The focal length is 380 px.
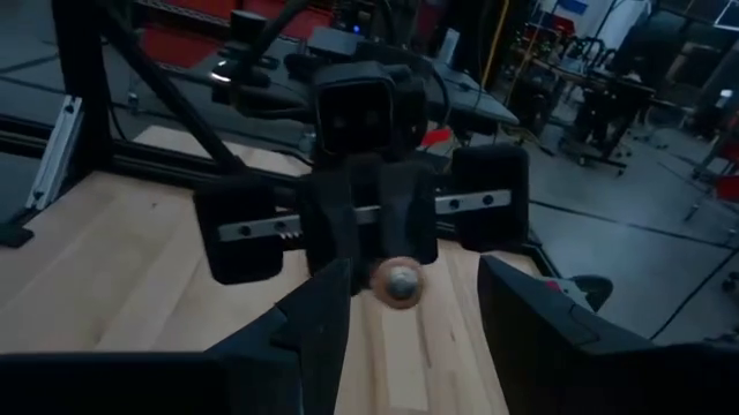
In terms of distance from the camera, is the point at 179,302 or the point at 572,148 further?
the point at 572,148

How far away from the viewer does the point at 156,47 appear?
2.178 metres

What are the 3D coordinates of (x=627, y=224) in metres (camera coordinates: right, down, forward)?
(2.093, 0.126, 3.048)

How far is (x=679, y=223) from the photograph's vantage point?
3360 millimetres

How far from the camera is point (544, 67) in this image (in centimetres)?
395.7

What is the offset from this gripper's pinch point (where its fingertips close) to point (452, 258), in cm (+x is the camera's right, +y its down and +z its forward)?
(11.6, 6.1, 48.6)

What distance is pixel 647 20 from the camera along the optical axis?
3983 mm

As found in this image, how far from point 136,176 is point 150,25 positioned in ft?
6.836

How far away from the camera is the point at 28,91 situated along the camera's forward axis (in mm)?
2255

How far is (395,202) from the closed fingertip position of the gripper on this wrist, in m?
0.069

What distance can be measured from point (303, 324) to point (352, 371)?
35.0cm

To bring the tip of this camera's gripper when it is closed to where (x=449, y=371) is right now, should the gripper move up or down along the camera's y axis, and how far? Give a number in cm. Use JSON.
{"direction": "down", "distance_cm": 16.3}

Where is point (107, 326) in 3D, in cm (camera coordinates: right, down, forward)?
(-25.0, 11.2, 35.1)

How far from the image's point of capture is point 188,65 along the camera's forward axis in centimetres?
223.9

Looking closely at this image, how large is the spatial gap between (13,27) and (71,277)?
3.935 m

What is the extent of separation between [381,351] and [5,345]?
338mm

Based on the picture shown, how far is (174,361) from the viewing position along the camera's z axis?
0.114 ft

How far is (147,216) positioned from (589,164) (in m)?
4.544

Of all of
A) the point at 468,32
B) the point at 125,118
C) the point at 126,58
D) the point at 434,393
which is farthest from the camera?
the point at 125,118

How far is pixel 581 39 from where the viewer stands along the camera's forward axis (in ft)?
13.549

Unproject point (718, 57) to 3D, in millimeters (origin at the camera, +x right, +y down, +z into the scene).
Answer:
(3871, -1700, 4153)

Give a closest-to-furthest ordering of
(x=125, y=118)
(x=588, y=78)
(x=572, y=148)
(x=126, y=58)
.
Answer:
(x=126, y=58) < (x=125, y=118) < (x=588, y=78) < (x=572, y=148)

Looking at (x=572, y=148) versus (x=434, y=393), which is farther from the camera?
(x=572, y=148)

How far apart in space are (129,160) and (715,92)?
232.29 inches

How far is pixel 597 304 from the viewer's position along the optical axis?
59.1 cm

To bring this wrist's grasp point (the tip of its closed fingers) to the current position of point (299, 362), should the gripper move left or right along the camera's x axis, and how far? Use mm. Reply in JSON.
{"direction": "left", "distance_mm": 22}
